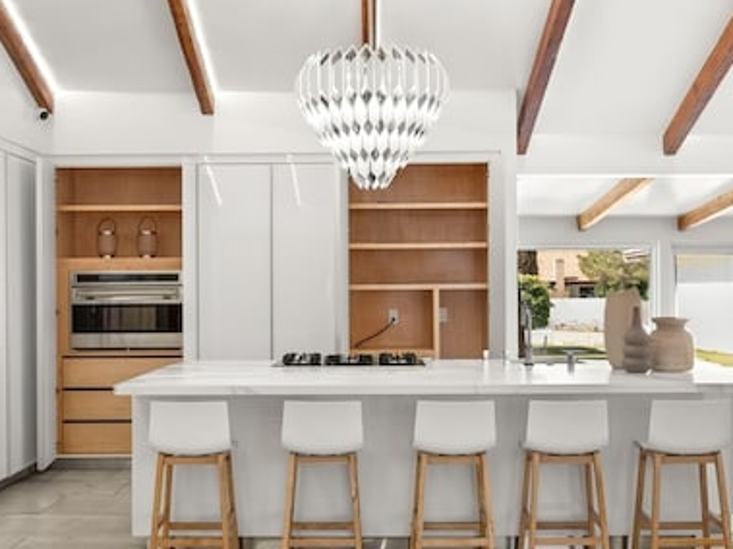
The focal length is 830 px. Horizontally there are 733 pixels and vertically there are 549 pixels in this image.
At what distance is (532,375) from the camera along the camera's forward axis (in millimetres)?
4092

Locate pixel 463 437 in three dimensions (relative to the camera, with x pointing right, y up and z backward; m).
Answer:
(0.44, -0.75, -3.75)

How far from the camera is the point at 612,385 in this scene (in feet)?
12.6

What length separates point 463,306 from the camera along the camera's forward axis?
6.93 m

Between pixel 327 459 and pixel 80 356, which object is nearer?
pixel 327 459

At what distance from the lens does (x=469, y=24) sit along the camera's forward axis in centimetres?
575

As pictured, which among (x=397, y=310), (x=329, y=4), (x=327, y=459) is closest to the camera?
(x=327, y=459)

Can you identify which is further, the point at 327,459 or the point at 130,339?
the point at 130,339

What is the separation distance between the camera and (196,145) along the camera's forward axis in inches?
251

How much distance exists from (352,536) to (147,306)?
3.10m

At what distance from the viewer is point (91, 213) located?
687cm

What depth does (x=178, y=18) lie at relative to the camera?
5356mm

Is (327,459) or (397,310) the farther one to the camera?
(397,310)

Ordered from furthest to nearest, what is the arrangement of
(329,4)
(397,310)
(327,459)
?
(397,310) > (329,4) > (327,459)

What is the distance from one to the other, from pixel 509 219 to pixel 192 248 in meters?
2.42

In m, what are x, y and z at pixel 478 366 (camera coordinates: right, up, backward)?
(0.62, -0.51, -4.59)

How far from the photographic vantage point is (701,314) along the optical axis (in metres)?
11.1

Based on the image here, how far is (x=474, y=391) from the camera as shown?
12.4 ft

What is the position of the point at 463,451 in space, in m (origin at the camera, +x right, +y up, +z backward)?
(0.44, -0.81, -3.74)

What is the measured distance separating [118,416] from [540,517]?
11.8ft

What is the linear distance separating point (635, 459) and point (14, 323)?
13.9ft

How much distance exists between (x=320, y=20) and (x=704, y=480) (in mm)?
3773

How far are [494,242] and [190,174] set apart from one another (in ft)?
7.86
